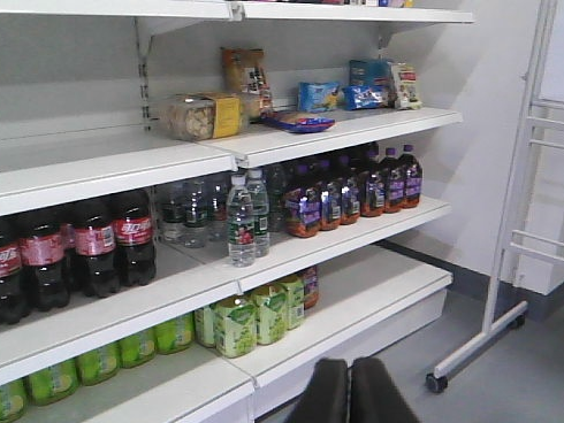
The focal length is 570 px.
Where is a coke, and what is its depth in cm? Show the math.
Position in the image: (129, 206)
Endpoints: (116, 239), (152, 236)
Apparent size = √((152 - 116)² + (239 - 236)²) = 36 px
True size ≈ 7.4 cm
Depth = focal length · true size / apparent size = 570 · 7.4 / 36 = 117.2 cm
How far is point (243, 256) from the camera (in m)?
1.374
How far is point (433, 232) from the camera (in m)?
2.237
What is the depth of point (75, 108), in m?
1.272
